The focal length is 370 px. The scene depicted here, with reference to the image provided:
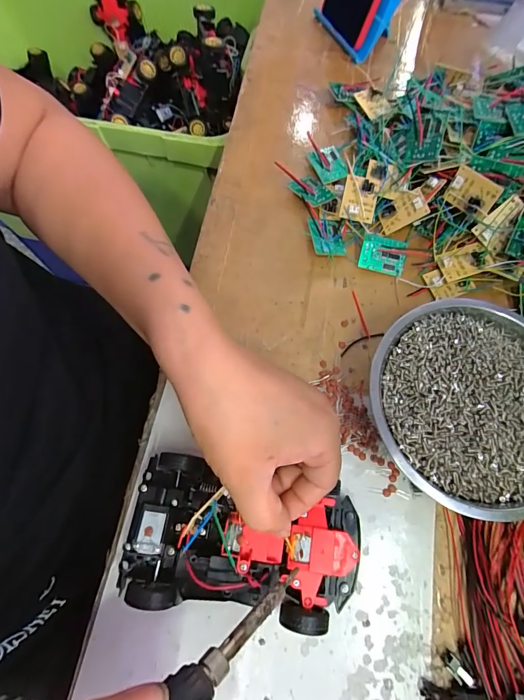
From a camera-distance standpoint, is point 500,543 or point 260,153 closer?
point 500,543

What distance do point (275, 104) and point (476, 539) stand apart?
43.6cm

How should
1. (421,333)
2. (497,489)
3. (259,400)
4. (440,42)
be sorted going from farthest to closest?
1. (440,42)
2. (421,333)
3. (497,489)
4. (259,400)

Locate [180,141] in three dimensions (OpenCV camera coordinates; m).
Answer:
(-0.100, -0.261, 0.472)

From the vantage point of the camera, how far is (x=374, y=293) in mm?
318

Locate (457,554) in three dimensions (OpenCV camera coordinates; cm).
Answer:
(13.4, 14.0, 24.5)

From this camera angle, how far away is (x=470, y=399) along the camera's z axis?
238mm

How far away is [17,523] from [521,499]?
0.302 meters

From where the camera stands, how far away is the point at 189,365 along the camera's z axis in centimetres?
18.5

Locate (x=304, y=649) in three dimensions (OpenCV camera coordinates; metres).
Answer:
(0.027, 0.185, 0.227)

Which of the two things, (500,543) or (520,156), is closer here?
(500,543)

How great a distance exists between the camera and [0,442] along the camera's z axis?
19.9cm

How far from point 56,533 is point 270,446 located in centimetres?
17.7

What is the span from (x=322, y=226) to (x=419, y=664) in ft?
1.064

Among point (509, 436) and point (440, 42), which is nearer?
point (509, 436)

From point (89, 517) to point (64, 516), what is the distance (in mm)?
29

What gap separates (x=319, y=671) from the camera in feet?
0.731

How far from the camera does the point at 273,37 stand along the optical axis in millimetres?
428

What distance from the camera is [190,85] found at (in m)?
0.560

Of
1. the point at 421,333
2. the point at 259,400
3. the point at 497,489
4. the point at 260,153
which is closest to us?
the point at 259,400

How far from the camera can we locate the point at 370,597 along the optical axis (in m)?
0.235

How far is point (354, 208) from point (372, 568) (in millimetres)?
279

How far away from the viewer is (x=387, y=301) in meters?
0.315
